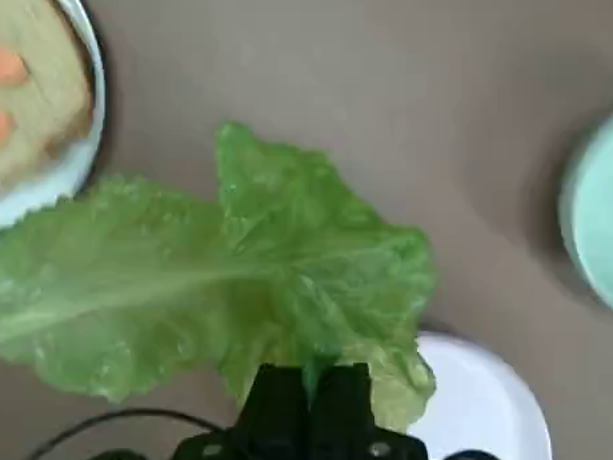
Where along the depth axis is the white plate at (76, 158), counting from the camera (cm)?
Around 29cm.

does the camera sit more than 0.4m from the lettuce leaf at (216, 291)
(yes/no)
No

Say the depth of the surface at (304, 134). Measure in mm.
That's 303mm.

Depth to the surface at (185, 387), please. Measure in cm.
It's 33cm away.

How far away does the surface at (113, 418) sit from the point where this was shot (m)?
I'd estimate 0.33m.

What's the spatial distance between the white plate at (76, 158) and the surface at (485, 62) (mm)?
Estimated: 239mm.

